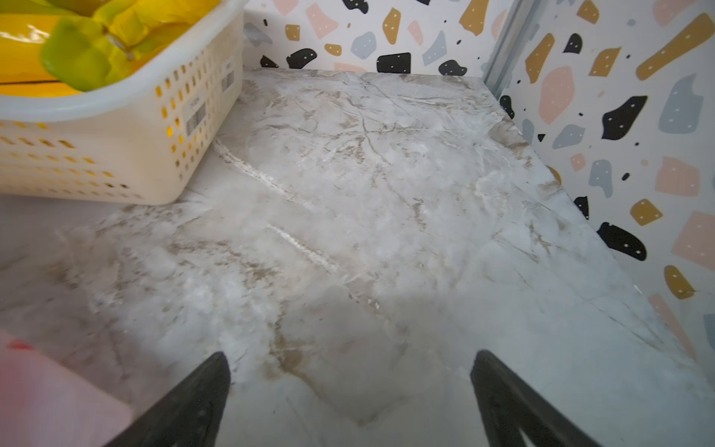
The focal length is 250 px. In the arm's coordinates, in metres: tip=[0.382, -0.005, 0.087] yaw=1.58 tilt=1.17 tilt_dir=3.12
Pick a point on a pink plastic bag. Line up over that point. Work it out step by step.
Pink plastic bag: at (56, 410)
Spot straight below the gripper: (344, 393)
Error right in the image ≈ -0.151 m
Error up in the image ≈ -0.011 m
Image right, in the arm's axes = (cos(yaw), sin(yaw)) = (cos(1.58), sin(1.58)) = (-0.009, 1.000)
Image up, in the arm's axes = (-sin(yaw), cos(yaw)) = (-1.000, -0.009)
Move = error right · image right + error up · image up = -0.151 · (-0.009, 1.000) + (-0.011) · (-1.000, -0.009) = (0.012, -0.151) m
Target = tip + move = (0.382, -0.005) + (0.012, -0.151) = (0.394, -0.156) m
Distance to move = √(0.012² + (-0.151)²) = 0.151 m
Lined up before moving (within 0.02 m)? 0.151 ≥ 0.02, so no
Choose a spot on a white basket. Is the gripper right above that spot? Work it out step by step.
White basket: at (115, 143)
Spot straight below the gripper: (344, 393)
Error right in the image ≈ -0.141 m
Error up in the image ≈ 0.102 m
Image right, in the arm's axes = (cos(yaw), sin(yaw)) = (cos(1.58), sin(1.58)) = (-0.009, 1.000)
Image up, in the arm's axes = (-sin(yaw), cos(yaw)) = (-1.000, -0.009)
Move = error right · image right + error up · image up = -0.141 · (-0.009, 1.000) + 0.102 · (-1.000, -0.009) = (-0.101, -0.142) m
Target = tip + move = (0.382, -0.005) + (-0.101, -0.142) = (0.281, -0.147) m
Distance to move = √((-0.101)² + (-0.142)²) = 0.174 m
Lined up (within 0.02 m)? 0.174 ≥ 0.02, so no
